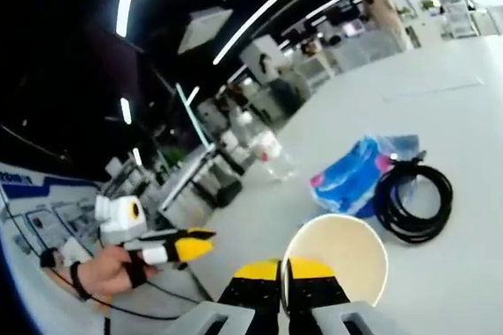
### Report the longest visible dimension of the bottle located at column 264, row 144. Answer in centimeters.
Around 17.7 centimeters

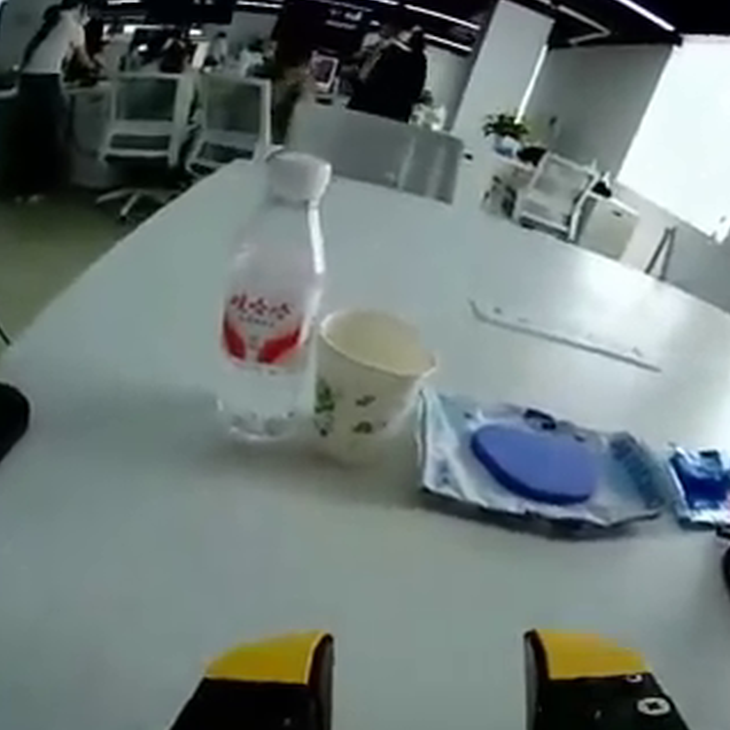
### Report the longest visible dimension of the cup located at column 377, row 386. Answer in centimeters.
Around 9.2 centimeters

